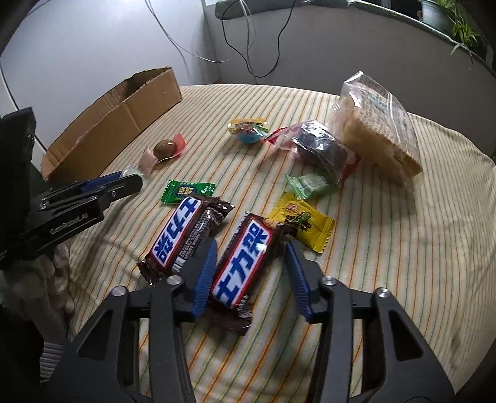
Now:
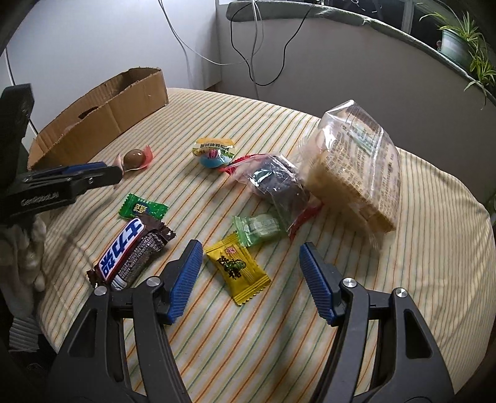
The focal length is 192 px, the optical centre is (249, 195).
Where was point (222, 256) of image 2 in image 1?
[286, 216]
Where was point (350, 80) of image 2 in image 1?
[344, 60]
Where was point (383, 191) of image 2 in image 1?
[406, 140]
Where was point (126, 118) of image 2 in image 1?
[144, 116]
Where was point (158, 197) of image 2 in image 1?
[201, 178]
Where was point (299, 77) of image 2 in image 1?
[296, 63]
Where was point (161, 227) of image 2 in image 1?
[216, 202]
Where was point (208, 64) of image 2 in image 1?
[205, 63]
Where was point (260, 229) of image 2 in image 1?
[311, 184]
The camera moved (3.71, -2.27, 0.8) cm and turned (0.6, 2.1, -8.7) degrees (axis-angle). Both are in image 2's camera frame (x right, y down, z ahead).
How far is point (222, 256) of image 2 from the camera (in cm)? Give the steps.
Same point in image 1: (286, 216)
Lens distortion: small
Without the rotation = (286, 216) rotated by (-0.6, -2.1, 8.7) degrees = (275, 223)
Shift in x = 275 - 222 = 53 px
Pixels from centre = 275 - 249 = 26 px
Depth = (focal length × move right - pixels from centre × move ahead) / shift = (192 × 3.71 - 26 × 0.8) / 53 = (712.32 - 20.8) / 53 = 691.52 / 53 = 13.0 cm
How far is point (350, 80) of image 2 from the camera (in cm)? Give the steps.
Same point in image 1: (344, 60)
Lens distortion: too large to triangulate
Depth by eye ≈ 40.5 cm
